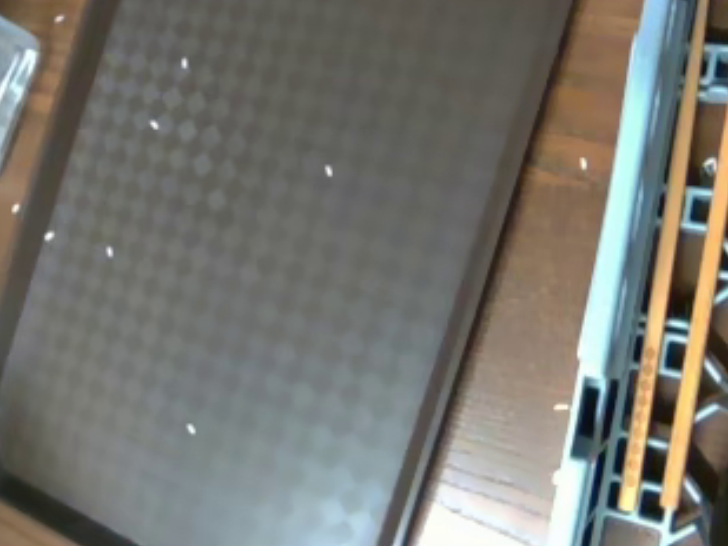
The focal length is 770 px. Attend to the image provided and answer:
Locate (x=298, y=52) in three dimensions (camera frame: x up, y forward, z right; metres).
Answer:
(0.128, 0.440, -0.039)

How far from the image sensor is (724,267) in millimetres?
348

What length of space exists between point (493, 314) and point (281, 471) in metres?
0.144

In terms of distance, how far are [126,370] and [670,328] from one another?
0.304 m

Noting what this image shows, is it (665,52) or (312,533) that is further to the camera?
(312,533)

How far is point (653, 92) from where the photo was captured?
0.927 ft

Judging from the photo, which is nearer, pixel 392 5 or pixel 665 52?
pixel 665 52

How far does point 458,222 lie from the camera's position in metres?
0.400

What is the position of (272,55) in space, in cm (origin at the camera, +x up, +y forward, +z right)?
(12.9, 44.6, -5.4)

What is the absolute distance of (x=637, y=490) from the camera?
1.124 ft

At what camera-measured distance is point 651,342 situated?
0.345 meters

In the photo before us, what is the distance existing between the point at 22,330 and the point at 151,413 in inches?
4.48

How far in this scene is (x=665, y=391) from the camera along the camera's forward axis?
34.7cm

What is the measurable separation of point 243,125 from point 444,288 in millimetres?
154

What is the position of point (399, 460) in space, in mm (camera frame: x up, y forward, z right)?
(-96, 400, 18)

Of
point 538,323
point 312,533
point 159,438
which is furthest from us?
point 159,438

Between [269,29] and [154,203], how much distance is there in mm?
127

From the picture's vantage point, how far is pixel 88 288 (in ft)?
1.559

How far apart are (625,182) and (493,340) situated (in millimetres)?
133

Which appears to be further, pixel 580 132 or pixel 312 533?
pixel 312 533

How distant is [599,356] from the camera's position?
11.01 inches

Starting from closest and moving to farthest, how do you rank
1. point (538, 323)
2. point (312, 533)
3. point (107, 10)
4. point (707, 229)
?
1. point (707, 229)
2. point (538, 323)
3. point (312, 533)
4. point (107, 10)

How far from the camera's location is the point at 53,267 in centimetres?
48.6
